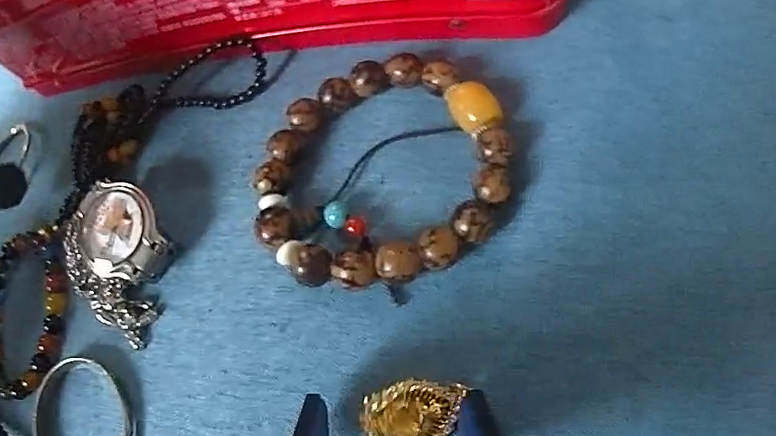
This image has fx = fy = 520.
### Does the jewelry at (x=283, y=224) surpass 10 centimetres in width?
No

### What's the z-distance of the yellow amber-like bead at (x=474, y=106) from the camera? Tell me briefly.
Looking through the camera, the yellow amber-like bead at (x=474, y=106) is about 13.6 centimetres away.

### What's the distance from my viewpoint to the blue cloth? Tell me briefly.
From where the picture was taken, the blue cloth is about 11.2 centimetres away.

